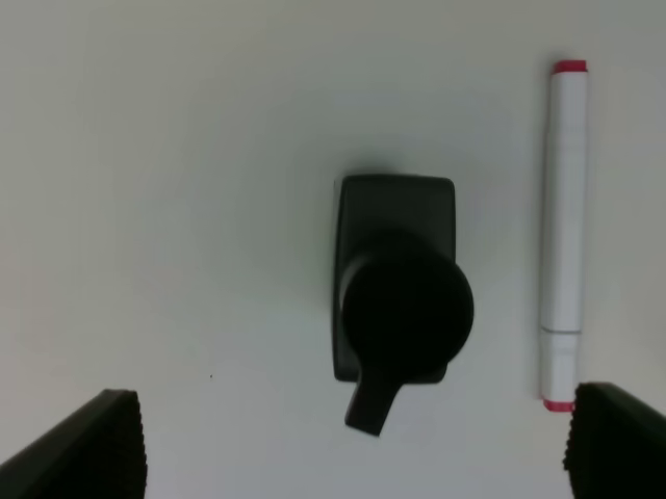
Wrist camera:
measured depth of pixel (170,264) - 28 cm.
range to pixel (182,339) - 29 cm.
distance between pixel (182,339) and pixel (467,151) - 15 cm.
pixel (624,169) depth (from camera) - 28 cm.
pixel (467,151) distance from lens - 28 cm.
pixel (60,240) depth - 28 cm.
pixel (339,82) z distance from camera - 28 cm.
